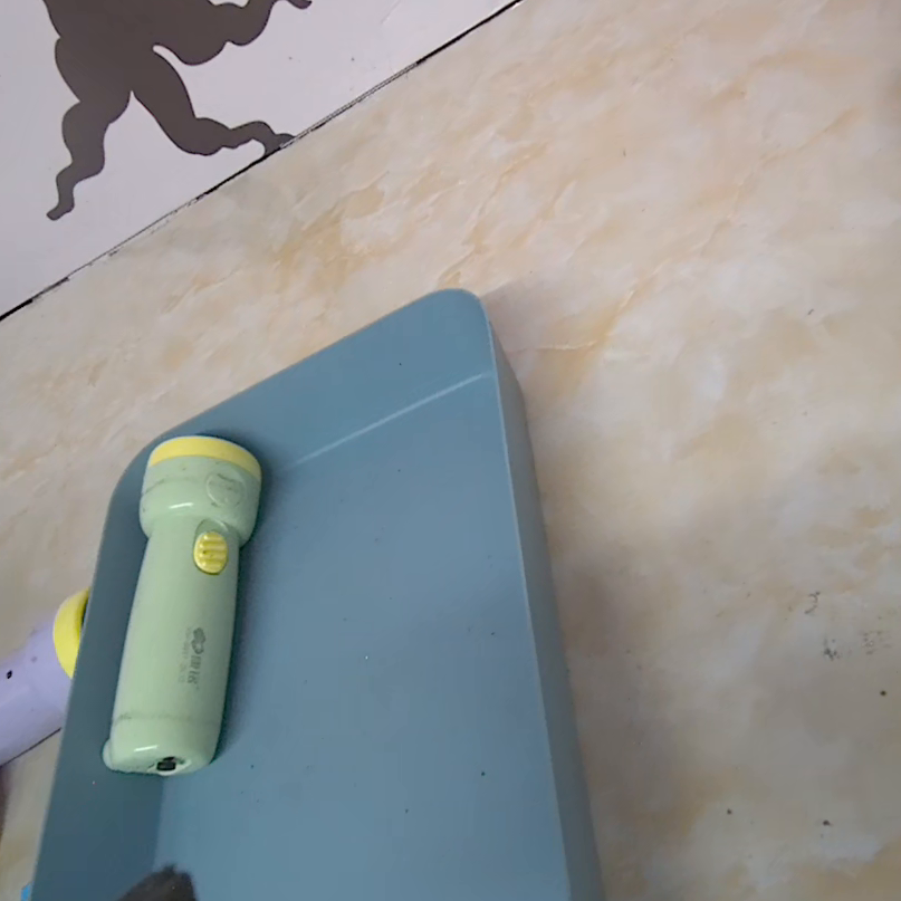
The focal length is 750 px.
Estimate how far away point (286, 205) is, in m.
0.483
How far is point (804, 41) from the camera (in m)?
0.335
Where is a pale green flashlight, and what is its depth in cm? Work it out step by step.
Position in the image: (204, 475)
Opposite edges: (134, 599), (234, 614)
Span in the image = sqrt((234 - 134)^2 + (614 - 599)^2) = 101 px
True span ≈ 3.8 cm
Depth = focal length * true span / span in the image = 750 * 3.8 / 101 = 28.2 cm
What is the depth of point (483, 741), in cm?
24.2
